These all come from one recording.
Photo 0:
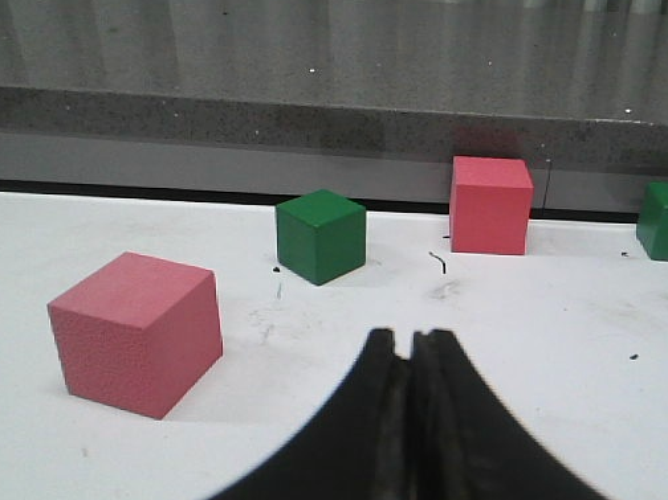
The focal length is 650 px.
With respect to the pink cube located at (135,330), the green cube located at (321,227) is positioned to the right in the frame.
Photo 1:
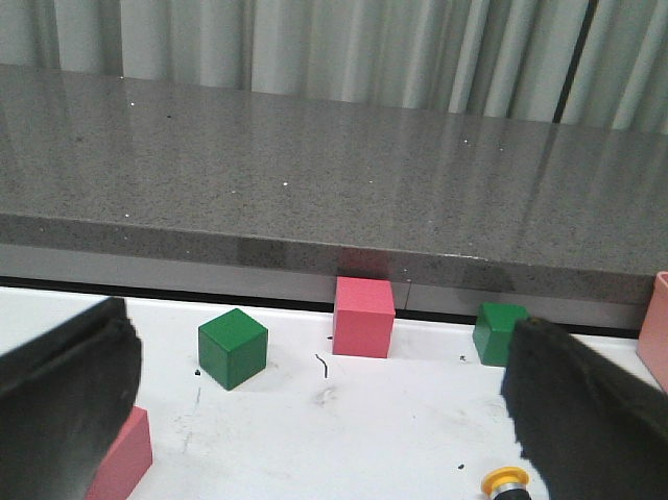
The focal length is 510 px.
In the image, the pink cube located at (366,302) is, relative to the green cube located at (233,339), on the right.
